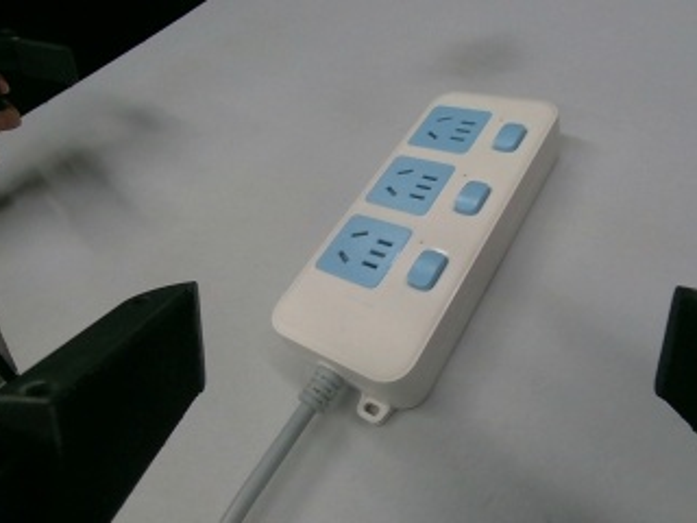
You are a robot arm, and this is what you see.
**Question:** Point to the strip, then give the depth in centimetres.
**Answer:** x=425, y=238, 20 cm

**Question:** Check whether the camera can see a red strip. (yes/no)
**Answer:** no

